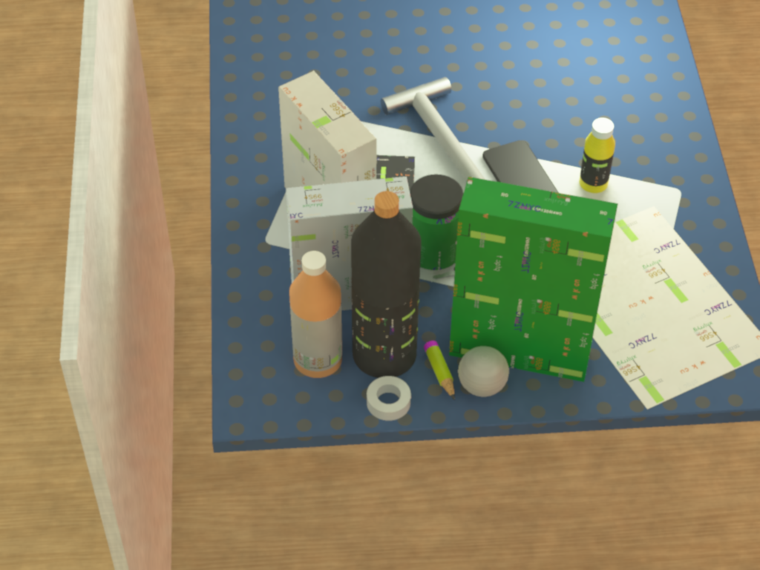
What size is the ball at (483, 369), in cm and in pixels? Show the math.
Real size ≈ 6.4 cm
Opposite edges: (483, 346), (483, 395)
Apparent size = 395 − 346 = 49 px
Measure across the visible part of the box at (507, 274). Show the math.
Real size ≈ 18.5 cm
Opposite edges: (455, 265), (600, 292)
Apparent size = √((600 − 455)² + (292 − 265)²) = 147 px
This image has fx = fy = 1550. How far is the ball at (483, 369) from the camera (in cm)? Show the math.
Depth = focal length × real size / apparent size = 1550 × 6.4 / 49 = 202.4 cm
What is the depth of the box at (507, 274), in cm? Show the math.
Depth = focal length × real size / apparent size = 1550 × 18.5 / 147 = 195.1 cm
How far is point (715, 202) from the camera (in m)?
2.30
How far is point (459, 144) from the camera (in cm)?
233.5
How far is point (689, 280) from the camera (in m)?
2.20
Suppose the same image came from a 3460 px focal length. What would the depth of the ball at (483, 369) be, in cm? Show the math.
Depth = focal length × real size / apparent size = 3460 × 6.4 / 49 = 451.9 cm
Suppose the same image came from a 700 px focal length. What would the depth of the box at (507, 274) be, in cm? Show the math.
Depth = focal length × real size / apparent size = 700 × 18.5 / 147 = 88.1 cm
